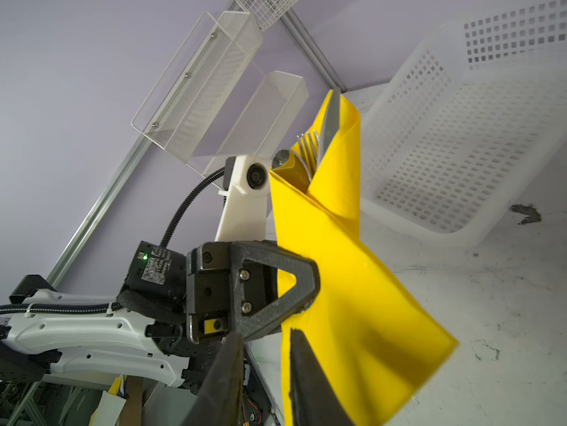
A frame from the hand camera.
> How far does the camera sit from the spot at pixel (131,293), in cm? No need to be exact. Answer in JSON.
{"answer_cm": 21}
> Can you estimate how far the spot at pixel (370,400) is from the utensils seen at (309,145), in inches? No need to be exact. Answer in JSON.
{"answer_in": 5}
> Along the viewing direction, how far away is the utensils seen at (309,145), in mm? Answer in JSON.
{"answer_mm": 153}
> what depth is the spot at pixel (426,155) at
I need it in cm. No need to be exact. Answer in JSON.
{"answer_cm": 46}
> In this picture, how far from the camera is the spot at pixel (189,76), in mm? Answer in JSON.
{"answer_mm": 560}
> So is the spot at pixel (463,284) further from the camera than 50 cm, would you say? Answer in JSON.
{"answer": false}
